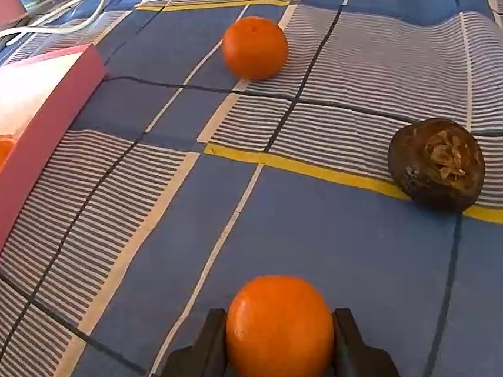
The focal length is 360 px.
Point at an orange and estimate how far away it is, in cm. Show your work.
Position in the image: (278, 336)
Edges: (226, 338), (333, 338)
Size in the image = 333 − 226 = 107 px
Real size ≈ 3.2 cm
Distance from the camera = focal length × real size / size in the image = 360 × 3.2 / 107 = 10.8 cm
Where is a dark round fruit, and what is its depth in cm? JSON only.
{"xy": [435, 158], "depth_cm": 13.4}
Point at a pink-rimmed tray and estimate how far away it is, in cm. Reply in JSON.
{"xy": [33, 99], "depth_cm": 24.0}
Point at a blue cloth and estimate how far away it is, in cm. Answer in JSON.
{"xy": [157, 246], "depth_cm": 15.3}
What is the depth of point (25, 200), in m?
0.180
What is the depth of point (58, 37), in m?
0.316
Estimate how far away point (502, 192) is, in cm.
14.1
